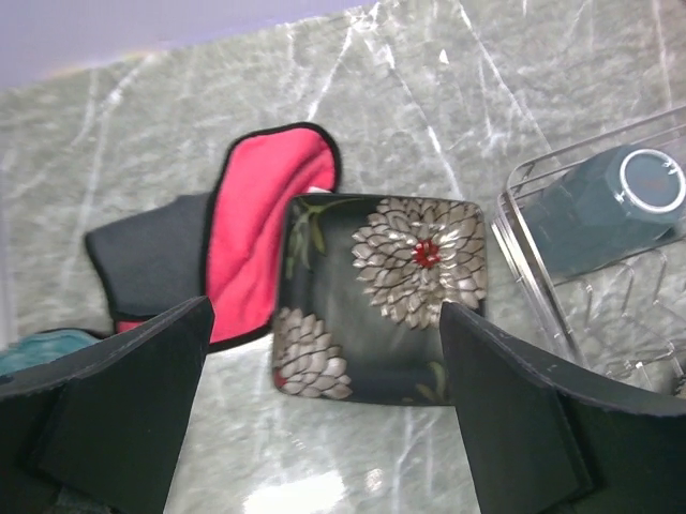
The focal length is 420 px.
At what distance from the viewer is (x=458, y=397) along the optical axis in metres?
0.12

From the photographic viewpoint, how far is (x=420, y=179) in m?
0.44

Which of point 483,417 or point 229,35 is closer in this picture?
point 483,417

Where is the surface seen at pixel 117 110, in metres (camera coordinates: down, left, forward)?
(-0.166, 0.249, 0.462)

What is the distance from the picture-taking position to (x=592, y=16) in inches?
18.52

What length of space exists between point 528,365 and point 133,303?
400mm

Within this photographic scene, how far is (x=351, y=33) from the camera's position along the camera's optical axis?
1.554ft

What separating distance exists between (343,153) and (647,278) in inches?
13.04

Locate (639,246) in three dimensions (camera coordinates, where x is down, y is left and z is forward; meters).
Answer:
(-0.009, -0.218, 0.303)

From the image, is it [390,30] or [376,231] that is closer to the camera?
[376,231]

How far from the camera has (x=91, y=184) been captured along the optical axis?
0.45 m

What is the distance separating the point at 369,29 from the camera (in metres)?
0.47

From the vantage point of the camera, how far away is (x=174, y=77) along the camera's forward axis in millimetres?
468

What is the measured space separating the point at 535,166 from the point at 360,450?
0.34m

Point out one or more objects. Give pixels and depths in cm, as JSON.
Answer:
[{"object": "square flowered plate", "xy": [381, 296], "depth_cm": 40.6}]

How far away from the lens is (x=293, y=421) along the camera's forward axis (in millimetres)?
394

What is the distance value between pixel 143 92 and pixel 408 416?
17.53 inches

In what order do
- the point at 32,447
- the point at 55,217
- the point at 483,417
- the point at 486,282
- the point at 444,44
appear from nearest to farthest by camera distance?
the point at 32,447, the point at 483,417, the point at 486,282, the point at 55,217, the point at 444,44
